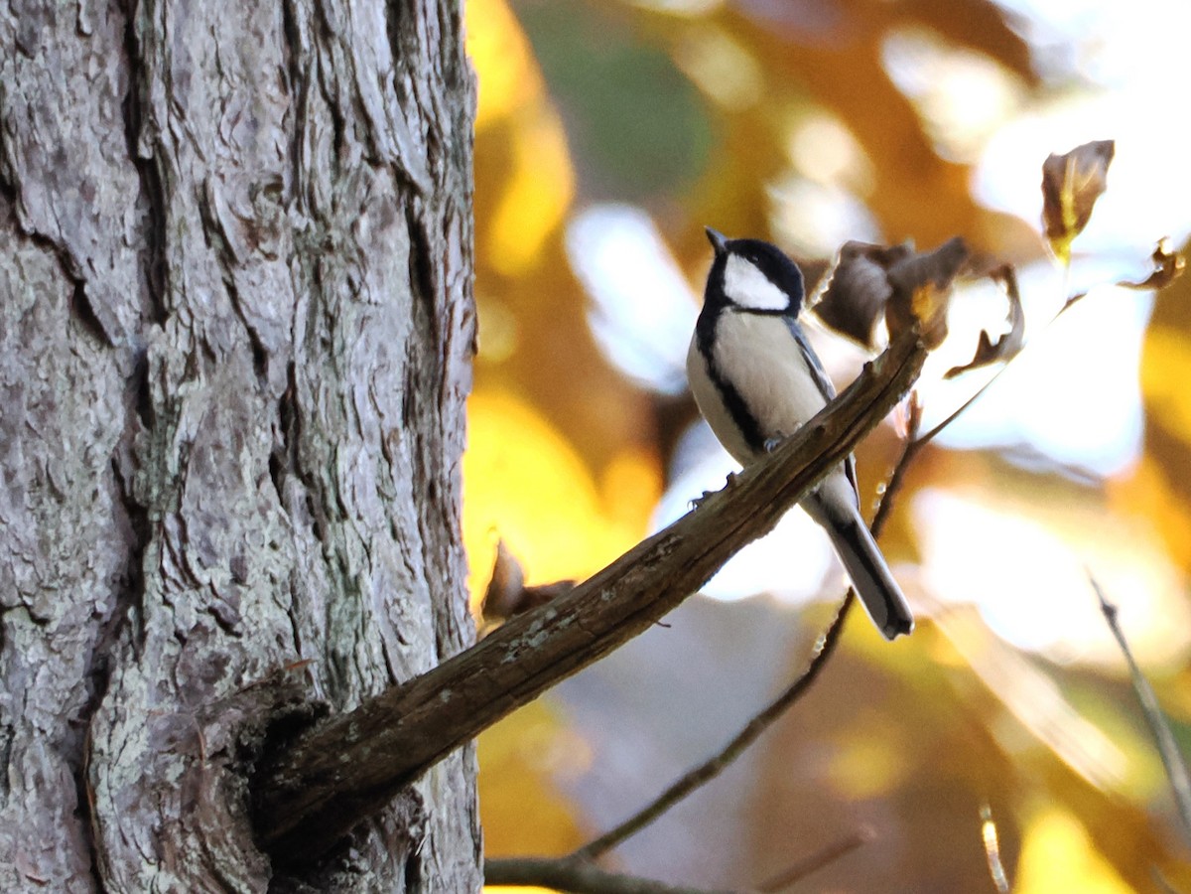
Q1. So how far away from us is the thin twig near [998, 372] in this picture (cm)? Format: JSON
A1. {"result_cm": 62.2}

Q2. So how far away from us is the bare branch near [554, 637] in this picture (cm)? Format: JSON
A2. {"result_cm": 60.5}

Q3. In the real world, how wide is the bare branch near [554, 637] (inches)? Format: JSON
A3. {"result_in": 0.9}

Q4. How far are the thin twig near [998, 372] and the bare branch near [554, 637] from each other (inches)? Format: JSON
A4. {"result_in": 6.5}

